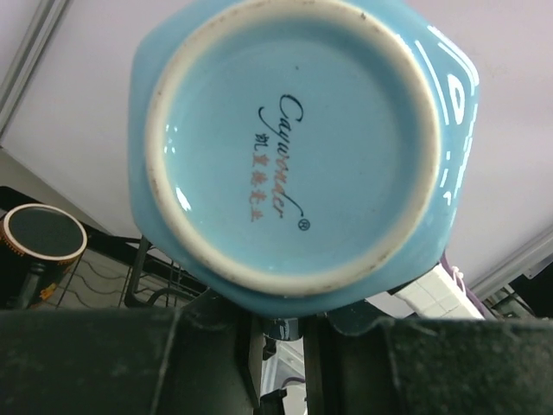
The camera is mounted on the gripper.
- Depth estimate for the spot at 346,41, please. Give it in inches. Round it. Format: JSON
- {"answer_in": 3}
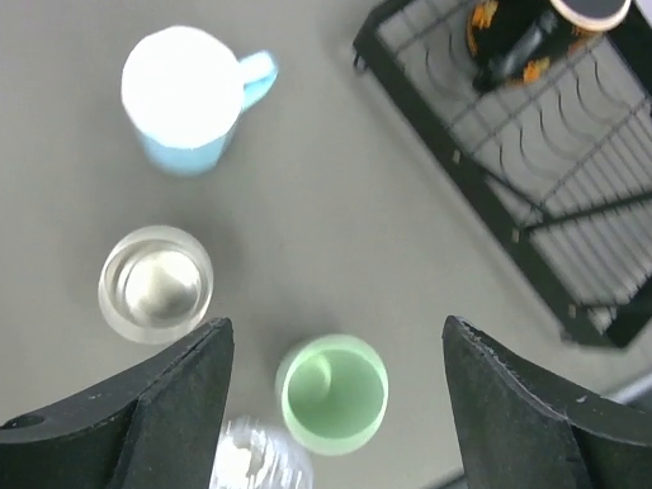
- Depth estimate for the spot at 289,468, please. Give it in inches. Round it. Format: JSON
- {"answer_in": 17}
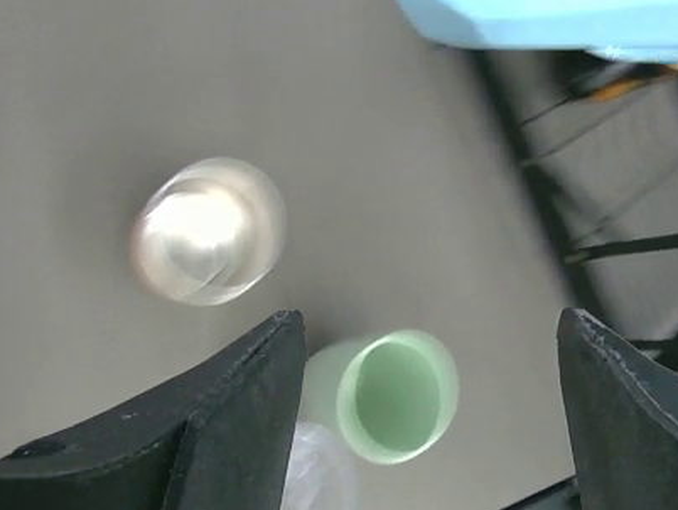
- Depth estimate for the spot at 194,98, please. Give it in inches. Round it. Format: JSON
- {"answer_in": 19}
